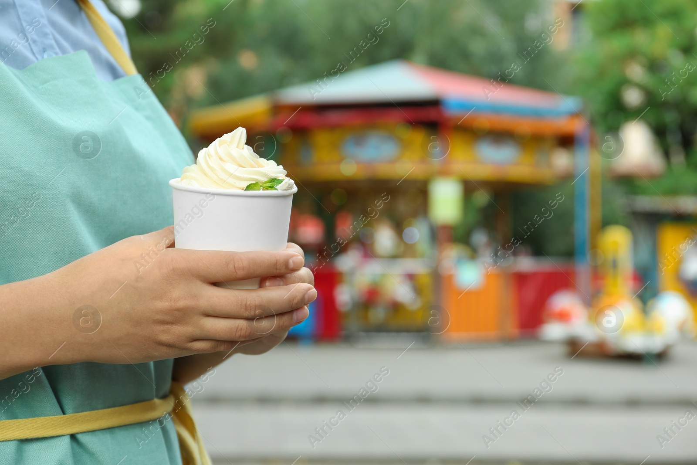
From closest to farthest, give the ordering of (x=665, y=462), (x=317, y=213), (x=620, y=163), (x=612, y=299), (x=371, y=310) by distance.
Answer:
(x=665, y=462) → (x=612, y=299) → (x=371, y=310) → (x=620, y=163) → (x=317, y=213)

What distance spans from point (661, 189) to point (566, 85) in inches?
232

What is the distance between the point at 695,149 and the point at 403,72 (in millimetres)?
17291

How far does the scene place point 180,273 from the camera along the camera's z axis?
0.92 meters

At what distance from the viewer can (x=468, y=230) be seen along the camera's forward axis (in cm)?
2188

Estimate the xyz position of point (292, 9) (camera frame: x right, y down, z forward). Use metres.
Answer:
(-1.92, -7.63, 23.81)

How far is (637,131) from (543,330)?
21.7ft

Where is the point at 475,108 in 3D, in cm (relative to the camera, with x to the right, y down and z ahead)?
(225, -219, 1230)

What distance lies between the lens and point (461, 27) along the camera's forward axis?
2020 centimetres

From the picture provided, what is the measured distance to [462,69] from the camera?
20203 millimetres

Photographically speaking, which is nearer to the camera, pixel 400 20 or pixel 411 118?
pixel 411 118

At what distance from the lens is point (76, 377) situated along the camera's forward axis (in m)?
1.14

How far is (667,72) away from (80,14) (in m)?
27.6

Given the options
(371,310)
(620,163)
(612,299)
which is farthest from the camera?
(620,163)

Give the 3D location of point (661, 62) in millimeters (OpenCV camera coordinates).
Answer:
(11437, -6232, 25422)

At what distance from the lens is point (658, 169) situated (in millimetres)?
15398

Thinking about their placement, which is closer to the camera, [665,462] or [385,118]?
[665,462]

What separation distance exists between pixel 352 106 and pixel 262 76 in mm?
9729

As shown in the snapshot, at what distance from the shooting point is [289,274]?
1.02m

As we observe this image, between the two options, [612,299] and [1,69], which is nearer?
[1,69]

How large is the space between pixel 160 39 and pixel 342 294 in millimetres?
6201

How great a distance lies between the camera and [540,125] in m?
13.0

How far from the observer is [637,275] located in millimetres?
15883
